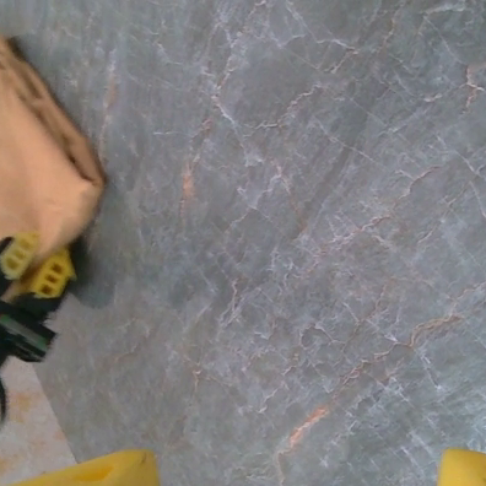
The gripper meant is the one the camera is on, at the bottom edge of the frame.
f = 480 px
Q: left or right to line up w/ the orange t-shirt at pixel (x=15, y=160)?
A: Left.
Q: Is the orange t-shirt at pixel (x=15, y=160) still farther away than 20 cm along the line the tool tip is pointing? Return a boolean.
A: True
